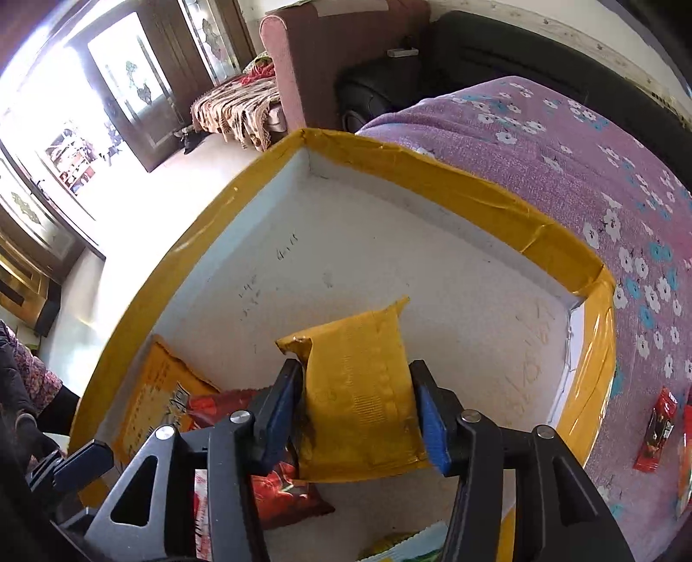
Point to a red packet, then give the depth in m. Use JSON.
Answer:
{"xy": [277, 489], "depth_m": 0.085}

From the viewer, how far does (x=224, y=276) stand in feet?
0.516

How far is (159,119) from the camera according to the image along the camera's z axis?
1656mm

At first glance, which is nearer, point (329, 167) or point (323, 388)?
point (323, 388)

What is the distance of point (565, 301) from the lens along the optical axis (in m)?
0.125

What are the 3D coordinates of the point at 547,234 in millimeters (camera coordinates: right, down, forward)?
(106, -34, 115)

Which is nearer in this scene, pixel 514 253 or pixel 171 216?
pixel 514 253

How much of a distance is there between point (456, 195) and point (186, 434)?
0.170m

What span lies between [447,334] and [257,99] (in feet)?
5.551

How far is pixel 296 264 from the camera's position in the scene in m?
0.155

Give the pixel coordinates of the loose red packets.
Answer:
[660,422]

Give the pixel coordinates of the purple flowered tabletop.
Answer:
[584, 143]

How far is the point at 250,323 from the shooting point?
14.4 cm

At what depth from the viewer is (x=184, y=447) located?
0.198ft

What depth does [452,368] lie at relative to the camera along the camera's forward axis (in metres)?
0.124

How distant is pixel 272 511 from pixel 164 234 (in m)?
1.829

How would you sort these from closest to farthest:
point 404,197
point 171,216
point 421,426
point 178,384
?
point 421,426 < point 178,384 < point 404,197 < point 171,216

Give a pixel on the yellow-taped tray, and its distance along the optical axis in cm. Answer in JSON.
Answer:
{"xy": [433, 173], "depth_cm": 13.7}

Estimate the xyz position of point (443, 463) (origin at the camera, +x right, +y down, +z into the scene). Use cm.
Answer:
(2.6, 4.8, 6.3)

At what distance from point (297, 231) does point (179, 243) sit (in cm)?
7.5

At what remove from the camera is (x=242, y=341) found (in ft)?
0.458

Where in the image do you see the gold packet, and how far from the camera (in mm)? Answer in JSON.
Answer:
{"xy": [359, 394], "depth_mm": 95}
